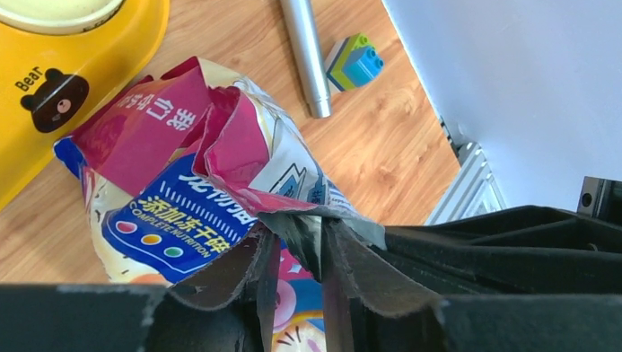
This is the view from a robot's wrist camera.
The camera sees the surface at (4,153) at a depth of 27 cm.
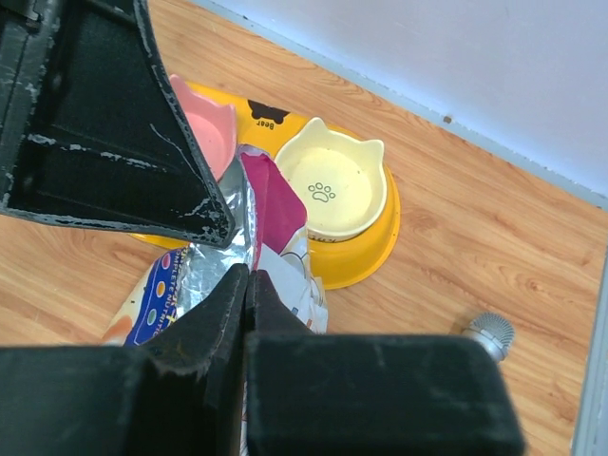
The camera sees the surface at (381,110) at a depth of 56 cm.
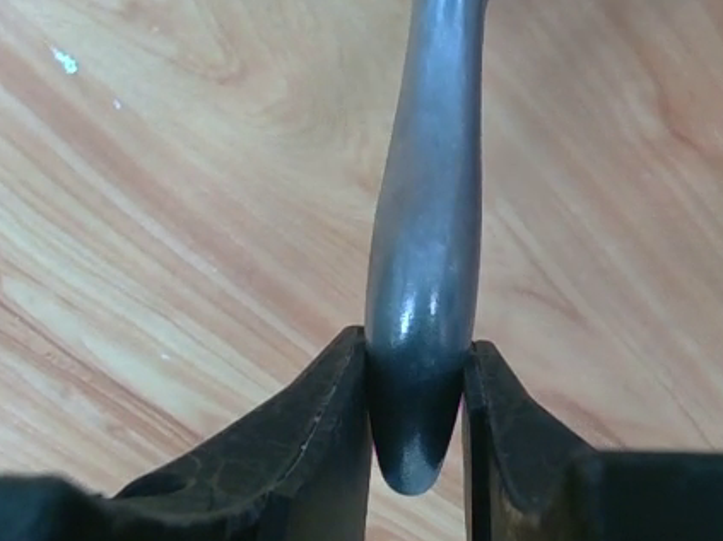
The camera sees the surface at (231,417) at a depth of 25 cm.
